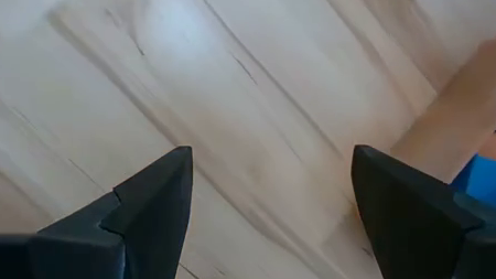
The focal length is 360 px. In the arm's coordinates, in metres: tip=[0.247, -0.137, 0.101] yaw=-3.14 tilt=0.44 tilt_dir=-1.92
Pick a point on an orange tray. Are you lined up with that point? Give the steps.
Orange tray: pixel (480, 116)
Where the gripper would land: (224, 141)
Offset right in the image ≈ 0.136 m
Offset up in the image ≈ 0.016 m
Image right, in the arm's axes = (cos(yaw), sin(yaw)) = (cos(-3.14), sin(-3.14)) = (-1.000, -0.002)
Image up, in the arm's axes = (-sin(yaw), cos(yaw)) = (0.002, -1.000)
Move = offset right × image right + offset up × image up = 0.136 × (-1.000, -0.002) + 0.016 × (0.002, -1.000) = (-0.136, -0.016) m
Target = tip + move = (0.247, -0.137) + (-0.136, -0.016) = (0.111, -0.153) m
Distance to move = √((-0.136)² + (-0.016)²) = 0.137 m
Lined up (within 0.02 m)? 0.137 ≥ 0.02, so no
